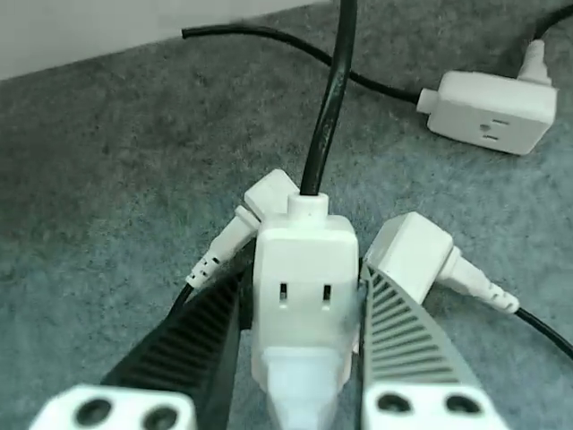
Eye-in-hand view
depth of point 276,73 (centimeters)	22
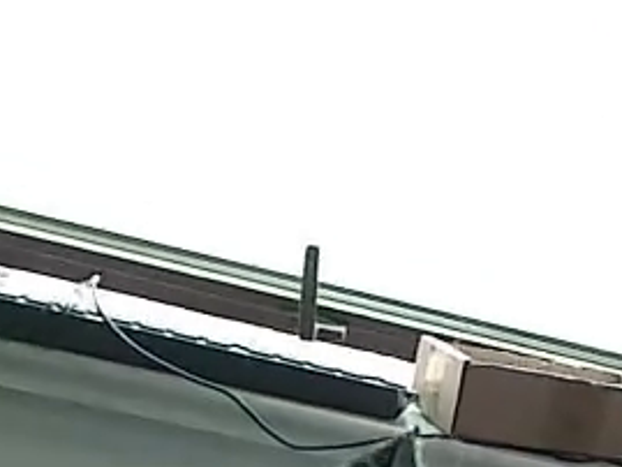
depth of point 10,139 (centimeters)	99
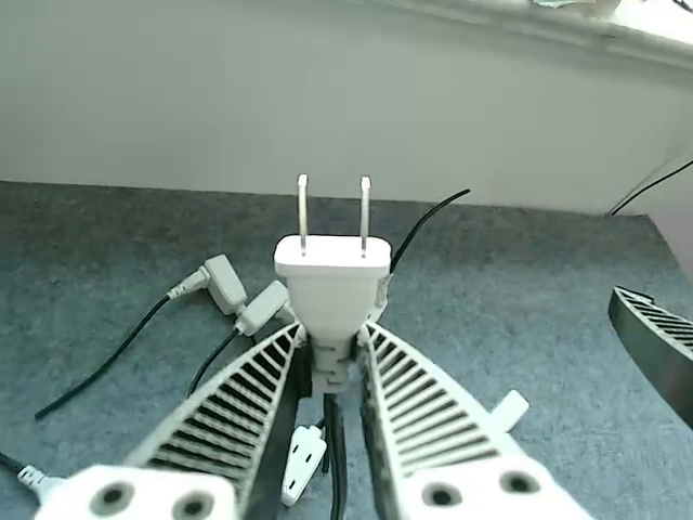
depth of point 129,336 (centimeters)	41
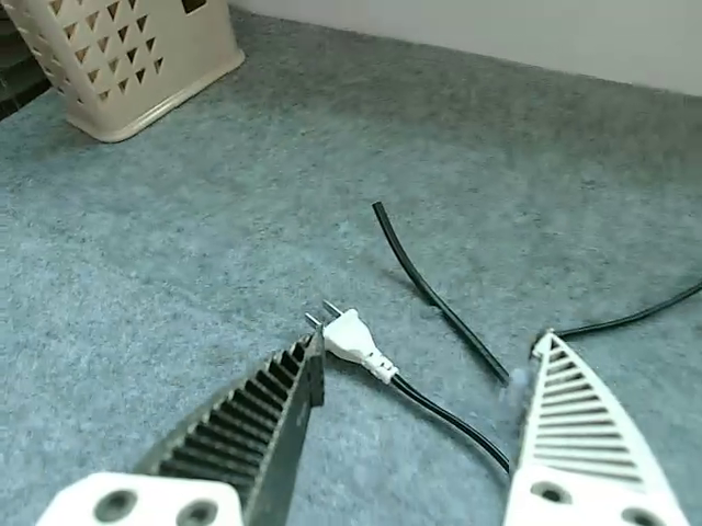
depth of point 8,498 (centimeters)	20
